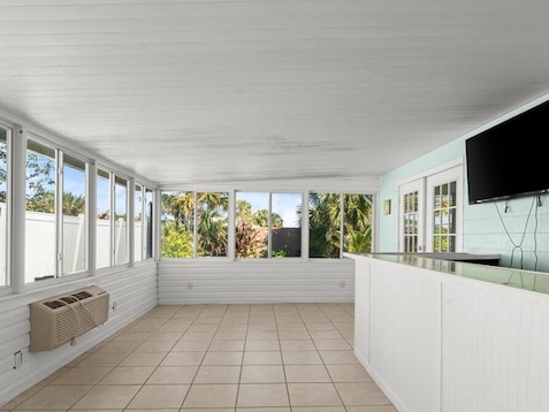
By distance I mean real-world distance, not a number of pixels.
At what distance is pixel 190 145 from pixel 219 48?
241cm

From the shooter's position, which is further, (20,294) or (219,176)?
(219,176)

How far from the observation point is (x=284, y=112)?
11.3 ft

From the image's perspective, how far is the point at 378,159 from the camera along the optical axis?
5867mm

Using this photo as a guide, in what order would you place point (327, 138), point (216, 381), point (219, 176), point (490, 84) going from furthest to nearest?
point (219, 176) → point (327, 138) → point (216, 381) → point (490, 84)

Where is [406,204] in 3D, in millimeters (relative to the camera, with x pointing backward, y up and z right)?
(-6364, 24, 2148)

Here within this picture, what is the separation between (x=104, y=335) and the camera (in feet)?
16.8

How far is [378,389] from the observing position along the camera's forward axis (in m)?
3.42

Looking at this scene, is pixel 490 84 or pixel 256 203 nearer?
pixel 490 84

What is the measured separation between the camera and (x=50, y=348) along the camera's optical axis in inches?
137

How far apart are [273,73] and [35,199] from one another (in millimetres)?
2770

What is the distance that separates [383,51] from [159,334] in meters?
4.66

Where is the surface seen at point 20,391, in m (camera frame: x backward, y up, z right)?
(-3.33, -1.62, -2.22)

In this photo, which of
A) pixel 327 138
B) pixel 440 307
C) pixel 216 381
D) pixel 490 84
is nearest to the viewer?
pixel 440 307

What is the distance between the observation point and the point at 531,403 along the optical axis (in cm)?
154

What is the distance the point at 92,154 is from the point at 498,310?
4816mm

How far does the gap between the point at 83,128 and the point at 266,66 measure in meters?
2.28

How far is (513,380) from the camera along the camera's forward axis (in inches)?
64.8

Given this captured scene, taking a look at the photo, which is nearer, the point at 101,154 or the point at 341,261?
the point at 101,154

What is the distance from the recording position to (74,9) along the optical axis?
1.87 m

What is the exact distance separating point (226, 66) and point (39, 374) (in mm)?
3351

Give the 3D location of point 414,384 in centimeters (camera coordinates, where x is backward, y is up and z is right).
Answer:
(-269, -125, 98)

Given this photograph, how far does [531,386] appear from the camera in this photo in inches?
60.7
